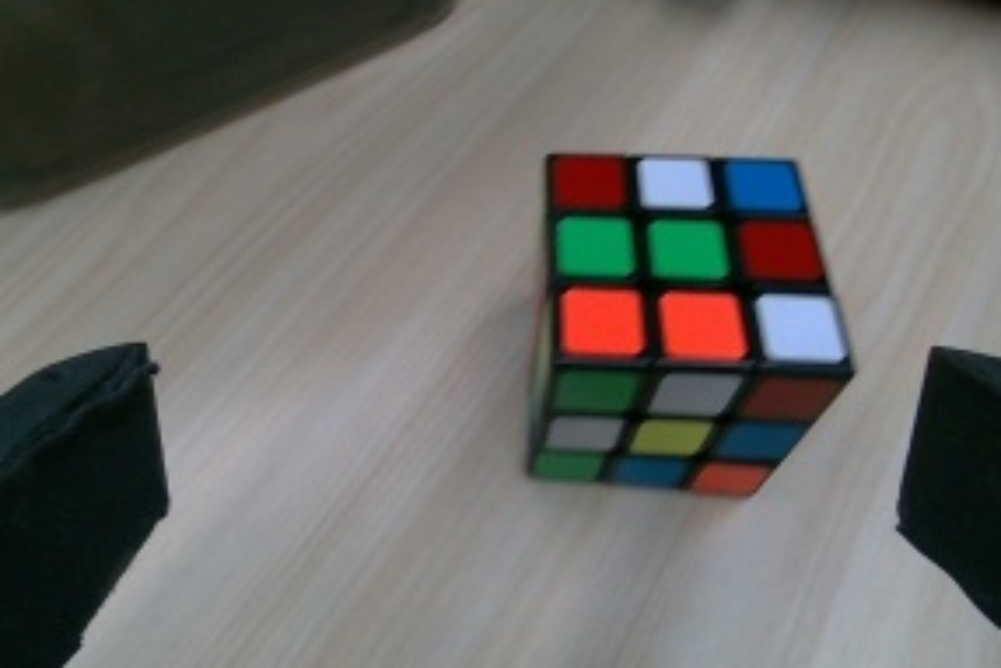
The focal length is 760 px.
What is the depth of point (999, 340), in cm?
20.9
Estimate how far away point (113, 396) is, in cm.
7.6
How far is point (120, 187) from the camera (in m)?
0.24
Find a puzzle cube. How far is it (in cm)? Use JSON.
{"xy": [687, 327], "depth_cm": 14.3}
